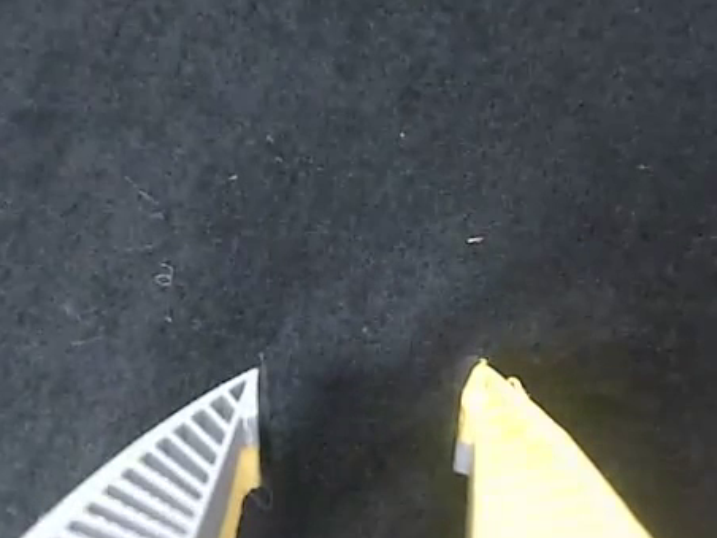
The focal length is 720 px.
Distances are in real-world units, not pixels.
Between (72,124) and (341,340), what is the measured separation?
0.072 metres

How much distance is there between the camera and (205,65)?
0.503ft

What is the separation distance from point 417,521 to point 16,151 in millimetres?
112

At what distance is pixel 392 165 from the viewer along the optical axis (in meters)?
0.156

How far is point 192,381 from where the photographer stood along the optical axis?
0.144 metres

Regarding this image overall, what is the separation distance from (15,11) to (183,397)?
89 millimetres

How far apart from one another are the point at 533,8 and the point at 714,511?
0.372 feet

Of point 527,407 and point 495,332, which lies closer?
point 527,407

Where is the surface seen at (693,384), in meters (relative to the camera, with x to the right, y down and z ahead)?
(0.070, 0.024, 0.158)

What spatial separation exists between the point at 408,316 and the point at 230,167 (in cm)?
4.9

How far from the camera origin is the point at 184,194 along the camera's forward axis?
149 mm

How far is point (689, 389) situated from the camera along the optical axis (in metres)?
0.157

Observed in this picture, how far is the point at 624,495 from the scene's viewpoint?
0.153 meters

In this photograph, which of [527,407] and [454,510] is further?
[454,510]

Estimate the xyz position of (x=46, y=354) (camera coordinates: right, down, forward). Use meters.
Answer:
(-0.062, 0.017, 0.141)

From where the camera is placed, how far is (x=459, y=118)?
0.159 metres

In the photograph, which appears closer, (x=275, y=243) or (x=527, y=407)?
(x=527, y=407)

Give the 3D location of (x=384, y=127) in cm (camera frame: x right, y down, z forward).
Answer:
(0.6, -3.0, 15.6)

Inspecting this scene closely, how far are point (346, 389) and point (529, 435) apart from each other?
0.150ft

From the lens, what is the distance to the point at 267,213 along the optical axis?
0.495 ft

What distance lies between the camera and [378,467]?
146mm
